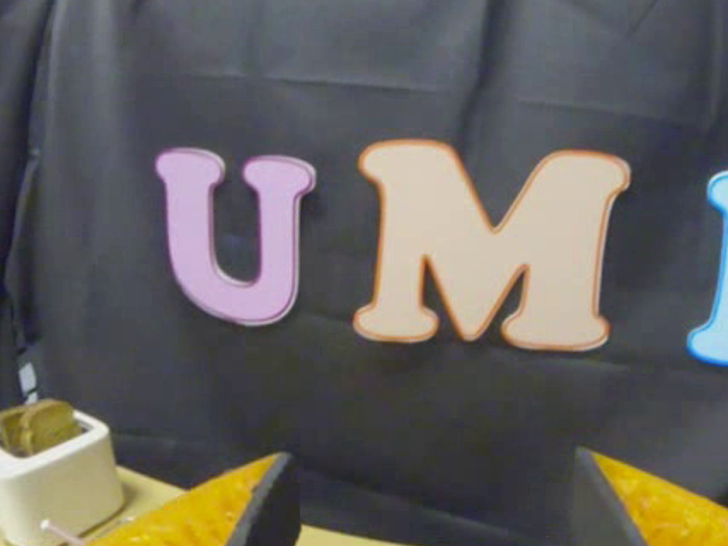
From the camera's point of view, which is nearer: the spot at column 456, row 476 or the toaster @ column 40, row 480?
The nearer one is the toaster @ column 40, row 480.
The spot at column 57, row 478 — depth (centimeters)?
59.8 centimeters from the camera.
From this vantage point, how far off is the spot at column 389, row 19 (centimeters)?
70.6 centimeters or so.
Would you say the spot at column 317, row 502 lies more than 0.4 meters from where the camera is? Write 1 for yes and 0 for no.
1
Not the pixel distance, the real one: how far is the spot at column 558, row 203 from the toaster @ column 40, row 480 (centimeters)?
It's about 77.5 centimeters.
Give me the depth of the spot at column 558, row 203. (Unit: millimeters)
Somewhere near 669 millimeters.
